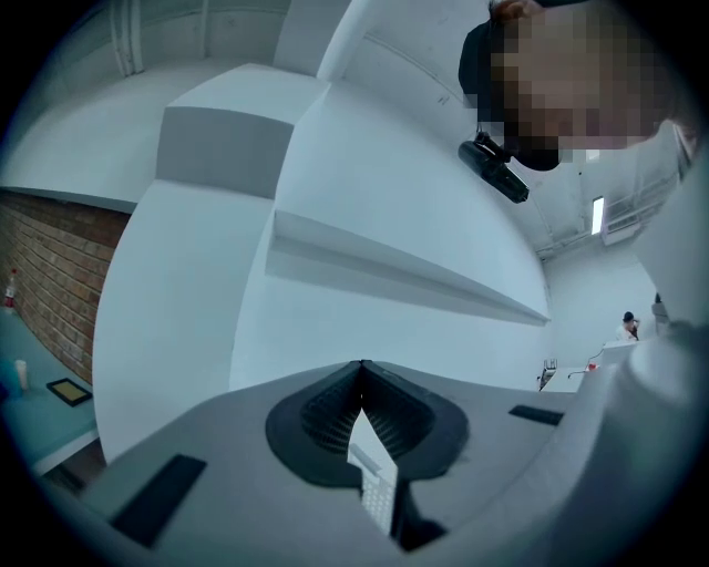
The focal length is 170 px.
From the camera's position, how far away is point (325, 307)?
549 millimetres

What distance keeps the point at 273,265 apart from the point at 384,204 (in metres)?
0.447

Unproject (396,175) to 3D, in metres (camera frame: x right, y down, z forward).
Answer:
(0.180, -0.473, 0.674)

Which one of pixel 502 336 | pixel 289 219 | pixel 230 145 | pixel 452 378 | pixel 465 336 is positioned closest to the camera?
pixel 230 145

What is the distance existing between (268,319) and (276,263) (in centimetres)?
18.0

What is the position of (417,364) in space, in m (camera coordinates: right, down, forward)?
(0.265, 0.370, 0.658)

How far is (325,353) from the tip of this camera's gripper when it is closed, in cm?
45.5

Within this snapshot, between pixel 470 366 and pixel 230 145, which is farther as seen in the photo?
pixel 470 366

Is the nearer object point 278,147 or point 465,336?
point 278,147

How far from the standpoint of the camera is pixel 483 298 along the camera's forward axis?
40.96 inches

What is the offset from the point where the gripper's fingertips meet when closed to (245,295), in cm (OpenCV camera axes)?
(-23.6, -2.2, 19.7)

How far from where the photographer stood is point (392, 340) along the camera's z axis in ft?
2.076

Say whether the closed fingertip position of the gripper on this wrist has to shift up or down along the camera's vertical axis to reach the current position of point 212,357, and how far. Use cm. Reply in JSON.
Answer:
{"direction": "down", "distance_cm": 9.3}

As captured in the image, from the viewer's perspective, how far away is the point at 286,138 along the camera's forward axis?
0.303 meters

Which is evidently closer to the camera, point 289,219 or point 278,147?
point 278,147

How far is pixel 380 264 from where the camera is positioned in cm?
69.1

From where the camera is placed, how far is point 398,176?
68.1 centimetres

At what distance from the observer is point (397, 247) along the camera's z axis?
0.553m

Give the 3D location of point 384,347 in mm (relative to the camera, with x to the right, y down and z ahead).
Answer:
(111, 259, 611)

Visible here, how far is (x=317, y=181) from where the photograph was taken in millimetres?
478

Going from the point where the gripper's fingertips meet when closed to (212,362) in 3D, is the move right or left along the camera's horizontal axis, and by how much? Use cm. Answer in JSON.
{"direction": "left", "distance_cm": 27.9}

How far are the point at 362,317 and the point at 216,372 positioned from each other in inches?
18.33

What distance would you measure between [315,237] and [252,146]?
0.317m

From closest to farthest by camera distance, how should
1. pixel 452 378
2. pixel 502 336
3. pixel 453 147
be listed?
pixel 452 378, pixel 502 336, pixel 453 147

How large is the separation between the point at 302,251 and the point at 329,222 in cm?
16.1

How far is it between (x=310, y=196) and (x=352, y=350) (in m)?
0.516

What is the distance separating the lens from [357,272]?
2.079ft
